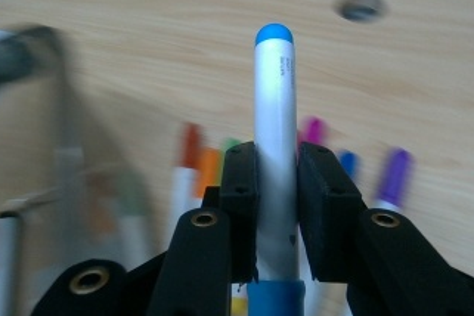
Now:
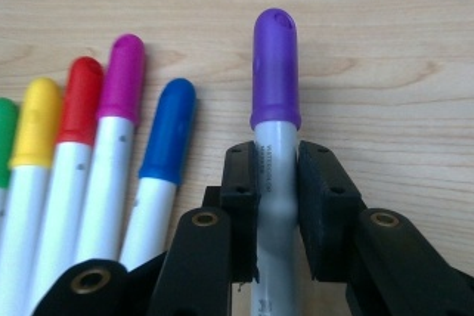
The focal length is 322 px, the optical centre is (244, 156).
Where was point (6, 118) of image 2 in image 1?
hidden
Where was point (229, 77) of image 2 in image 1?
[373, 155]
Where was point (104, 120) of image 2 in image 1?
hidden
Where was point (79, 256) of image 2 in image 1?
hidden
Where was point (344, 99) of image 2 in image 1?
[447, 184]
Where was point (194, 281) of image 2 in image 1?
on the gripper
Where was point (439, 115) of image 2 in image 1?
out of view
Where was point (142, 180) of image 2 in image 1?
hidden
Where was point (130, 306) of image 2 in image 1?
on the gripper
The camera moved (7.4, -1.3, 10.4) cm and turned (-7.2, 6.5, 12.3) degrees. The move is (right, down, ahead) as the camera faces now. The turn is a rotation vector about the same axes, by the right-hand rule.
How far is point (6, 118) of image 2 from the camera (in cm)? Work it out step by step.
Match in image 1: hidden, so can't triangulate
Estimated depth ≈ 14.9 cm
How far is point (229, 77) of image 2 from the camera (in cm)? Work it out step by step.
Match in image 1: (373, 155)
Lens distortion: small
Without the rotation = (373, 155) rotated by (7.2, -6.5, -12.3) degrees = (327, 92)
Shift in x = 327 - 229 = 98 px
Pixels from centre = 327 - 244 = 83 px
Depth = (focal length · move right - pixels from centre · move ahead) / shift = (322 · 7.4 - 83 · 10.4) / 98 = (2382.8 - 863.2) / 98 = 1519.6 / 98 = 15.5 cm
